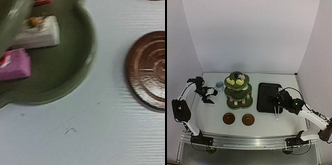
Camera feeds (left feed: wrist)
> Would you say point (42, 12) is behind point (32, 40), depth-wise, from the camera's view? Return a boolean.
true
> What's the distance between point (32, 40) and point (133, 138)?
6.9in
> Say the depth of point (133, 138).
9.9in
> does point (136, 51) exceed 7.9in in distance from the camera
Return a boolean.
true
> Estimate the distance from the camera to point (160, 61).
10.6in
